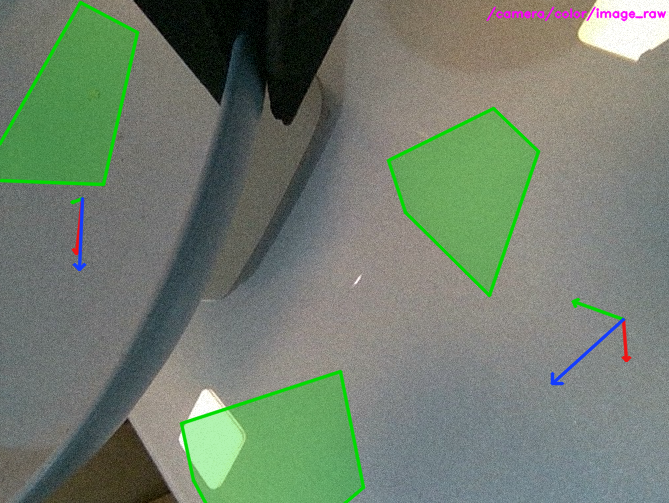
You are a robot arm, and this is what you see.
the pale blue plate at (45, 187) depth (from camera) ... 14.0 cm
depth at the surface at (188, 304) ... 8.8 cm
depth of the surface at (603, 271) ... 34.2 cm
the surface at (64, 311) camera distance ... 12.6 cm
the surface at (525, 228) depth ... 37.0 cm
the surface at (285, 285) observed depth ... 49.5 cm
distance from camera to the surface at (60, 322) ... 12.6 cm
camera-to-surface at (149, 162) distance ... 12.3 cm
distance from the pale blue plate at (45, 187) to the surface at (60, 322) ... 4.0 cm
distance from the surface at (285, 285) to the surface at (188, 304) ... 40.9 cm
